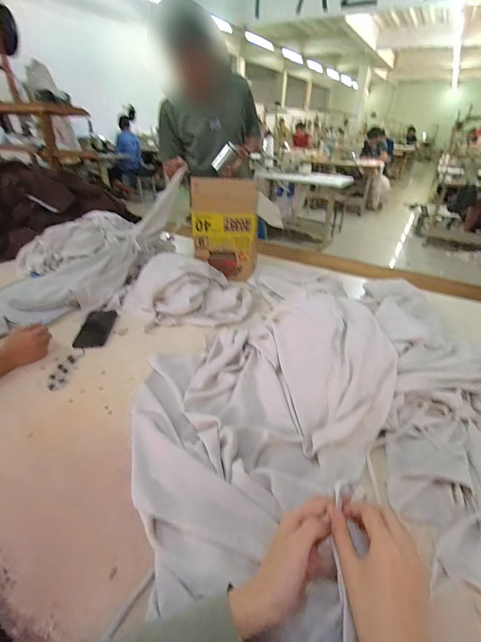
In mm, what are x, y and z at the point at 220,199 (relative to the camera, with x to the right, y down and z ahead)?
(-64, -392, 995)

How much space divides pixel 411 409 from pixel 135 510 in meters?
0.481

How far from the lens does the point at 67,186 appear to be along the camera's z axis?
1.471 meters

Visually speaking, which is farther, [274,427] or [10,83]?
[10,83]

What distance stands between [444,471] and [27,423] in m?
0.730

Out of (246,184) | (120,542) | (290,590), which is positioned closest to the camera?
(290,590)

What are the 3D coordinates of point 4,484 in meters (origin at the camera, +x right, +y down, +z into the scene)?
(-0.377, 0.260, 0.492)

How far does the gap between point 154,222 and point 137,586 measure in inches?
40.36

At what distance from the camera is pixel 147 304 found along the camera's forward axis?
873 millimetres

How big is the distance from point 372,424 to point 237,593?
338 mm

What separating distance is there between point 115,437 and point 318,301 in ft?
1.626

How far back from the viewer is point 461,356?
61.1 cm

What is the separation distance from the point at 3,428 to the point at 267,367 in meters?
0.508

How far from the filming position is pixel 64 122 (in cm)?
225.8

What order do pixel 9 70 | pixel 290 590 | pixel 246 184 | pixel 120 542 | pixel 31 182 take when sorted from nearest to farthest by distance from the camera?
pixel 290 590 < pixel 120 542 < pixel 246 184 < pixel 31 182 < pixel 9 70

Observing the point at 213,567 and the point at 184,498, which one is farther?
the point at 184,498

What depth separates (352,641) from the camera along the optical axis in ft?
0.853

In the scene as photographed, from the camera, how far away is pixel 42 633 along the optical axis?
34.3cm

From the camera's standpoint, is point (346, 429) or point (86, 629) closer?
point (86, 629)

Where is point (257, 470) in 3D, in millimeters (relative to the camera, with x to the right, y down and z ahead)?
(25, 224, 463)

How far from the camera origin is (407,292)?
912mm

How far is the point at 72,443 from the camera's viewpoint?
1.797 ft

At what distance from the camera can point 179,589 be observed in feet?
1.171
